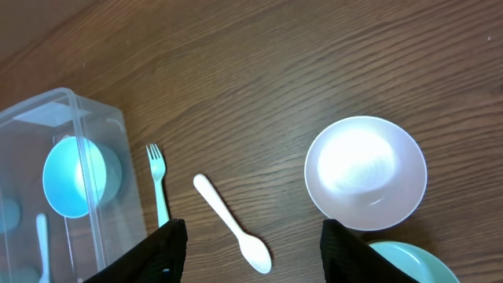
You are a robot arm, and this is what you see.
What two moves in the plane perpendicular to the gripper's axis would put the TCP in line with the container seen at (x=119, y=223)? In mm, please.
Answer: 180 mm to the left, then 178 mm down
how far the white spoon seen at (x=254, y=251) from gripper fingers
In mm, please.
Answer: 260 mm
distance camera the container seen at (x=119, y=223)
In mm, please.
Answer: 349 mm
